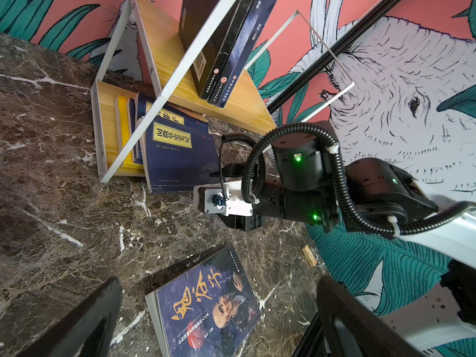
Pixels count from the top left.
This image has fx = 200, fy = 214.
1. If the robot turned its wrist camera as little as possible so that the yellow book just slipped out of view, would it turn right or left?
right
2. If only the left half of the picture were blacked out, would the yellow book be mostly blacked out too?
yes
